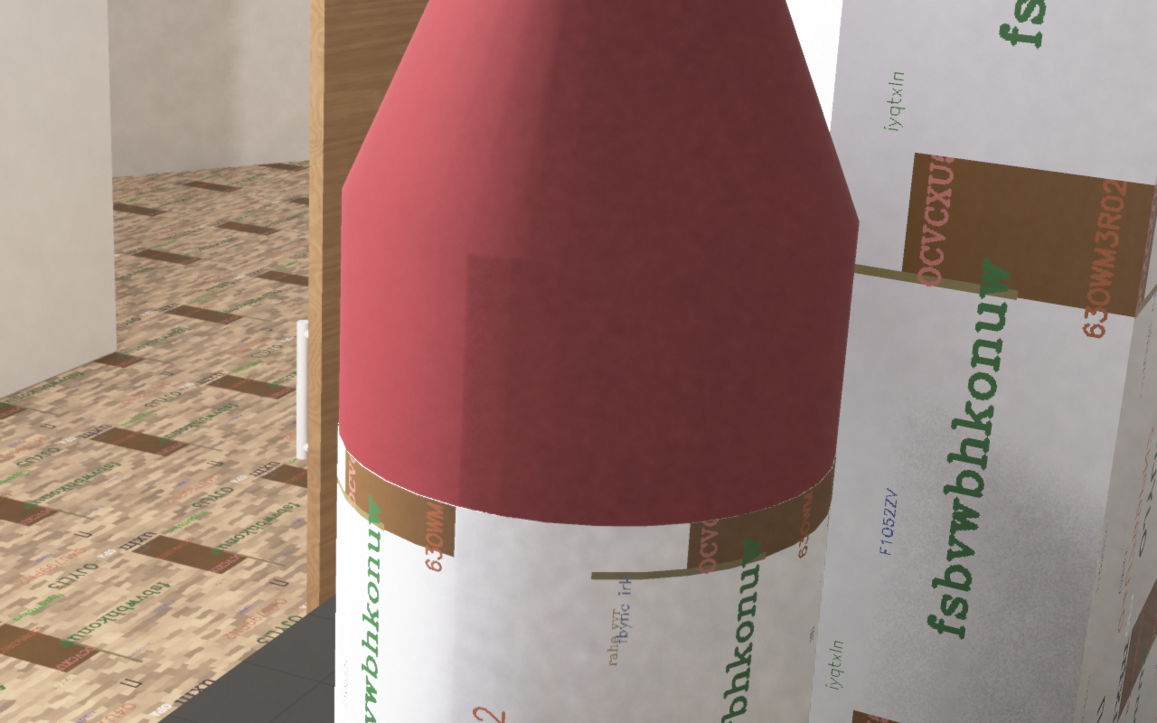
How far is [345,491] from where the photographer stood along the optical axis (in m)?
0.27

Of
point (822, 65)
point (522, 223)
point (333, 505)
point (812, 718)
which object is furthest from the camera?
point (333, 505)

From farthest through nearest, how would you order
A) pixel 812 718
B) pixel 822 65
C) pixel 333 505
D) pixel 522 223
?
pixel 333 505
pixel 822 65
pixel 812 718
pixel 522 223

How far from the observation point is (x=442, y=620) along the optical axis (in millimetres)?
251

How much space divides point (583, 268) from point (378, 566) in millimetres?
58

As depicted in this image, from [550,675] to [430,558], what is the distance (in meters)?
0.02

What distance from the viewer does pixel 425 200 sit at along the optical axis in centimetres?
23.9

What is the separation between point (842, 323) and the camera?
10.16 inches

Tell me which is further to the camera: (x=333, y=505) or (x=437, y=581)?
(x=333, y=505)

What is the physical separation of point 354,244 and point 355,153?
1214mm

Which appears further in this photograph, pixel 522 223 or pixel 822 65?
pixel 822 65

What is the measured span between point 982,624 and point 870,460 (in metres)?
0.03

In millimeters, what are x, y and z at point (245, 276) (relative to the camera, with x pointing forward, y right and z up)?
(3172, -585, 149)

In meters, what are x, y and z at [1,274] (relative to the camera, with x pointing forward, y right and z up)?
(2.458, -0.786, 0.119)

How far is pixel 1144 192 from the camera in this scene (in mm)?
277

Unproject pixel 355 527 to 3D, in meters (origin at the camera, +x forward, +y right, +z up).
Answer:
(0.263, -0.032, -0.024)

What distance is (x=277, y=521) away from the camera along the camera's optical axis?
2150mm

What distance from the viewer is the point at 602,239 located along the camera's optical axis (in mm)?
231

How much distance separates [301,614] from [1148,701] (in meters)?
1.57

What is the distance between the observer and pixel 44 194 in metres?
2.51

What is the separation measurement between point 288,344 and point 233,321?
15.3 centimetres

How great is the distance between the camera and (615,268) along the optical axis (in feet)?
0.76

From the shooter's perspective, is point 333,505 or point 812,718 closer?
point 812,718
